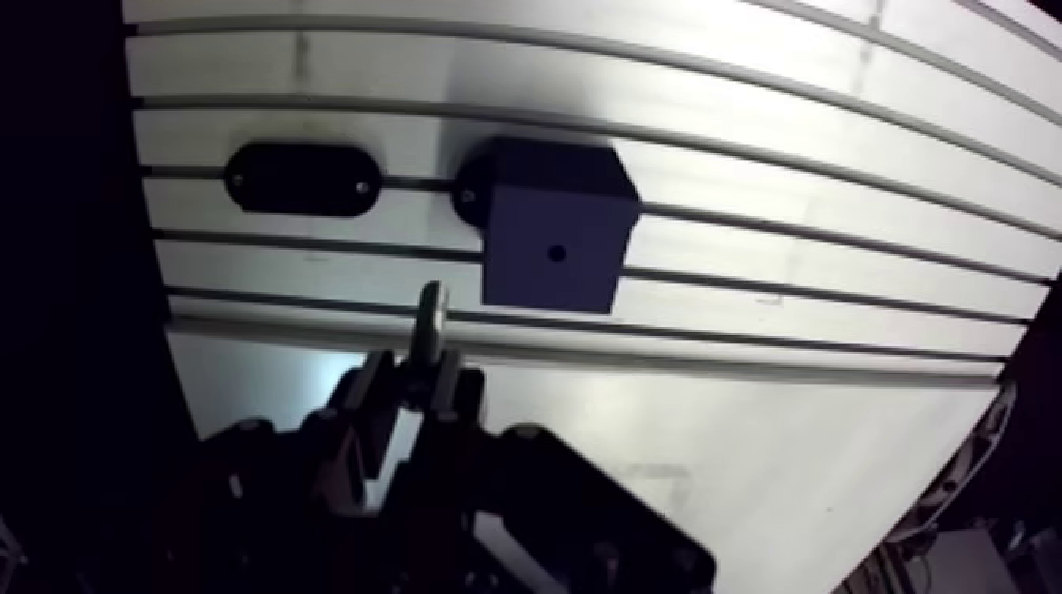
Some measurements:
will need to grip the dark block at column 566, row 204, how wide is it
74 mm.
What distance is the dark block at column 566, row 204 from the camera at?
304 mm.
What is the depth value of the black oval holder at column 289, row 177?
346 mm.
